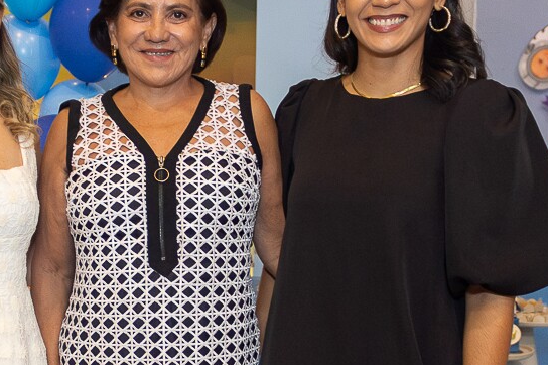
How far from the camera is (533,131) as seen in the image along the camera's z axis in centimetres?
169

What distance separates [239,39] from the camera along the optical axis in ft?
21.3

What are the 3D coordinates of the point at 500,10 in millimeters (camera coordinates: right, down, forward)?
(1409, -1078, 6153)

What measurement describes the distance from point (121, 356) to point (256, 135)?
52 centimetres

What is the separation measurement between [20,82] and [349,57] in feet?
2.23

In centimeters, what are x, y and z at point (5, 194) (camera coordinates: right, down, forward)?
(-50, 2, 171)

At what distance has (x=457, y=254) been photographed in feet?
5.31

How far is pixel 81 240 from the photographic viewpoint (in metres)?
1.83

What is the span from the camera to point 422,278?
1.66m

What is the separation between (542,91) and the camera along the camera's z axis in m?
6.17

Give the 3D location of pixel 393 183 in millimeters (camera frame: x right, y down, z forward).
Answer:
(203, 2, 1652)

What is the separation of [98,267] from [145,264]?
0.10 metres

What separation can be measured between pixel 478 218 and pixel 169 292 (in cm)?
59

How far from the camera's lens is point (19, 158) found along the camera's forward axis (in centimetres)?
181

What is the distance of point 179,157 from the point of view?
1828mm

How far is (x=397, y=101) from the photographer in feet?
5.69

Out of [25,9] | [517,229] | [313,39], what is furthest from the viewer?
[313,39]

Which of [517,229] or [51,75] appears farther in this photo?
[51,75]

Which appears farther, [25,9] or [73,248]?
[25,9]

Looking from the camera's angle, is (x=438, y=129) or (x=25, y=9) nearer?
(x=438, y=129)

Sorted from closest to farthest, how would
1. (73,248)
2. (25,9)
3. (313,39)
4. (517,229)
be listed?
(517,229) < (73,248) < (25,9) < (313,39)

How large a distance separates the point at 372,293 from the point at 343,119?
12.8 inches

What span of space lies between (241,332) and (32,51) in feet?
4.81
